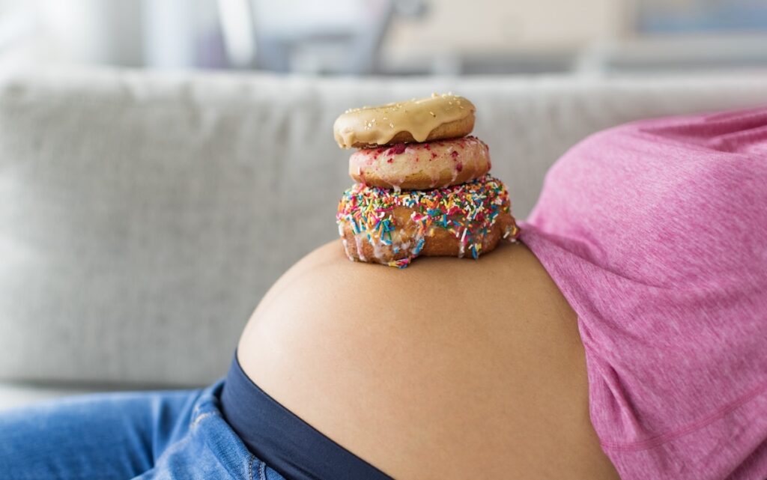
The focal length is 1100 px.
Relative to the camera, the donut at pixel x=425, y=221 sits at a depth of 25.3 in.
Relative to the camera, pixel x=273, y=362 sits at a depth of 26.0 in.
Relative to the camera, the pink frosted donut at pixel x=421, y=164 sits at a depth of 25.2 in.
